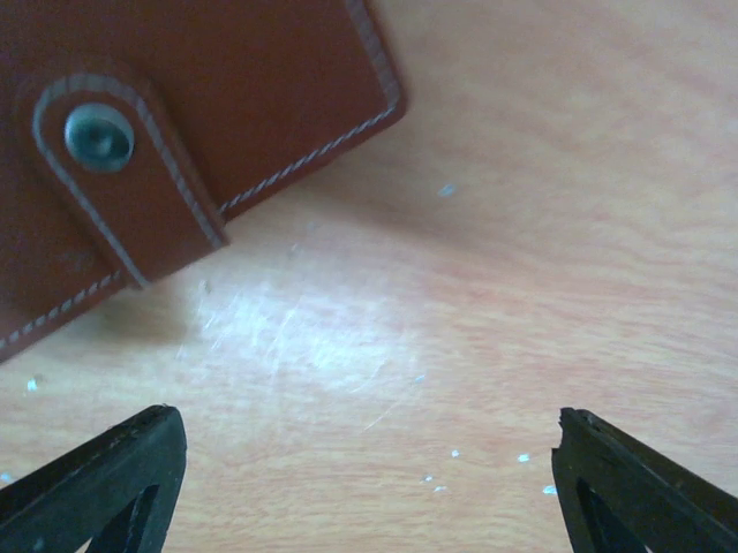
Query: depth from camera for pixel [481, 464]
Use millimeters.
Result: 172 mm
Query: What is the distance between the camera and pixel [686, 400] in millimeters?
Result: 198 mm
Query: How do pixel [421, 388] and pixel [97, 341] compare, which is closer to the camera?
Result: Pixel [97, 341]
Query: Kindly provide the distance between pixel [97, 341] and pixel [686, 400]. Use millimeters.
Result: 229 mm
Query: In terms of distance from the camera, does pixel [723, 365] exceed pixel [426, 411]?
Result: Yes
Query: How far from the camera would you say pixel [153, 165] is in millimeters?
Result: 77 mm
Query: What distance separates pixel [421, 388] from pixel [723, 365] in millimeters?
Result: 147 mm
